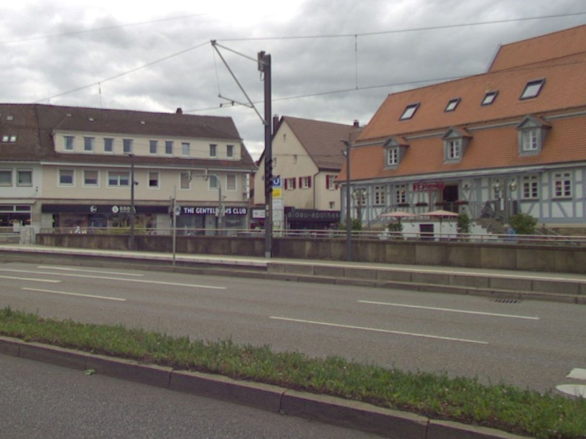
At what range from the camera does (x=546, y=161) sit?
35.2 m

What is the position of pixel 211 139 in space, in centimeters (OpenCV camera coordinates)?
(-785, -751, 5851)

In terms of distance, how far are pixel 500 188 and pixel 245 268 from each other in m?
18.2

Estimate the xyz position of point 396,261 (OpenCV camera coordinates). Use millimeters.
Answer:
(3269, 1319, 21181)

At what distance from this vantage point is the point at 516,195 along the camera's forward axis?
3636cm

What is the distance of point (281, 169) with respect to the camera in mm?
68956

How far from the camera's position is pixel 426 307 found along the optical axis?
12.2 meters

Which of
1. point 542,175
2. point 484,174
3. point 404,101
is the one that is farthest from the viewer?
point 404,101

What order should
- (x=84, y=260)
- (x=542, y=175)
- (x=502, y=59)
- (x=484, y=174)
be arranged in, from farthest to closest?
1. (x=502, y=59)
2. (x=484, y=174)
3. (x=542, y=175)
4. (x=84, y=260)

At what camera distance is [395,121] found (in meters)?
46.7

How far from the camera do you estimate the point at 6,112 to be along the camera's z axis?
52.4 m

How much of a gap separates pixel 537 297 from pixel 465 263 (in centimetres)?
653

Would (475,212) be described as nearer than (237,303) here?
No

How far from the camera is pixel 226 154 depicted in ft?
190

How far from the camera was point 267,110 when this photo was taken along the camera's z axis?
2276 cm

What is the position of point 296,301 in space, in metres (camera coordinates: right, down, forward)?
(0.03, 1.59, 12.61)

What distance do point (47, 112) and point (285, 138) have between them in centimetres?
2640

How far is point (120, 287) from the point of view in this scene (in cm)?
1429

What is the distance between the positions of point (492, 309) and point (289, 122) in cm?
5790

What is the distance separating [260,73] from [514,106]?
21950 mm

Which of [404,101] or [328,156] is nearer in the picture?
[404,101]

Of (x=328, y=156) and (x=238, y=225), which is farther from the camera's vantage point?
(x=328, y=156)

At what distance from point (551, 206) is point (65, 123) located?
3940 cm
